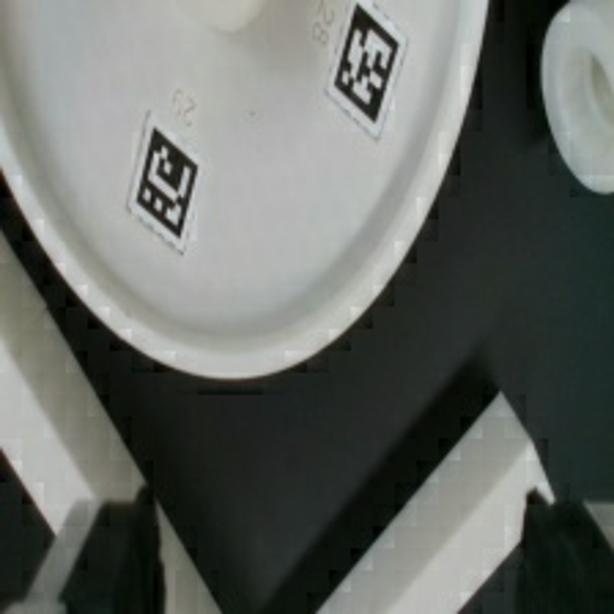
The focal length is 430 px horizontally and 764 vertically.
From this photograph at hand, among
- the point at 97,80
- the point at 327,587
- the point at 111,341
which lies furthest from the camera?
the point at 327,587

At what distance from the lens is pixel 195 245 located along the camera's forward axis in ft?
0.615

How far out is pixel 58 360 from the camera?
18.5 cm

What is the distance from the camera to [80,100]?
17.4 cm

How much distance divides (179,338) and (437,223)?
119 millimetres

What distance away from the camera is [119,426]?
0.666 ft

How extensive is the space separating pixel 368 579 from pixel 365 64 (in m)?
0.131

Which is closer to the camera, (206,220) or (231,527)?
(206,220)

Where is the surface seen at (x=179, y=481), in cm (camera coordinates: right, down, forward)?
(-6.3, 4.8, 20.8)

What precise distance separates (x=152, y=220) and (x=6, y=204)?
0.063m

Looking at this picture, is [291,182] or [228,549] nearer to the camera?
[291,182]

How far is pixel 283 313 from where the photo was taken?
19.4 cm

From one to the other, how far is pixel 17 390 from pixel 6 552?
7.3 centimetres

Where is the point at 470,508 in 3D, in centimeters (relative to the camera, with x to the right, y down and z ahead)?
(6.9, 5.0, 18.8)

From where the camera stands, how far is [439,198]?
0.626 feet

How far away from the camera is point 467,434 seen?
19.9cm

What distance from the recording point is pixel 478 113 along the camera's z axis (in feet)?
0.606

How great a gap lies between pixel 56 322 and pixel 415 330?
16.2 centimetres

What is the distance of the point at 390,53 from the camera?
177 mm

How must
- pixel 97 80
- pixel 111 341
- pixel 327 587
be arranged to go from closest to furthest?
pixel 97 80 < pixel 111 341 < pixel 327 587

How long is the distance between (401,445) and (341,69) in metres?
0.103

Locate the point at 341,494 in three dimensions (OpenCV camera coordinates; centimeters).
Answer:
(1.5, 5.3, 21.2)
